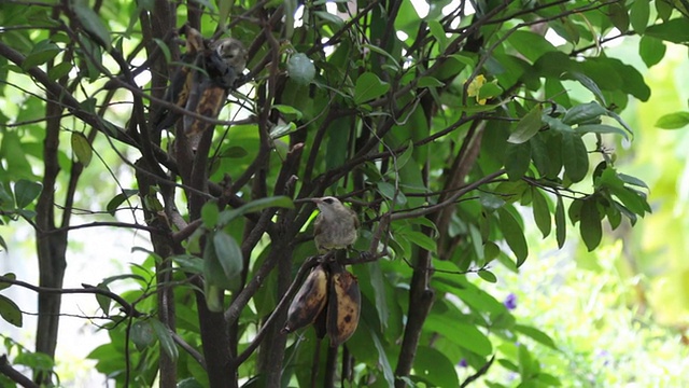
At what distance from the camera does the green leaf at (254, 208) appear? roughly 2.09 m
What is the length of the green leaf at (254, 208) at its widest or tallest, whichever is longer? roughly 0.12 m
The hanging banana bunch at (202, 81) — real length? roughly 0.18 m
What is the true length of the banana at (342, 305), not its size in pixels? roughly 0.14 m
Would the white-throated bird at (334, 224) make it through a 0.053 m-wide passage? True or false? false
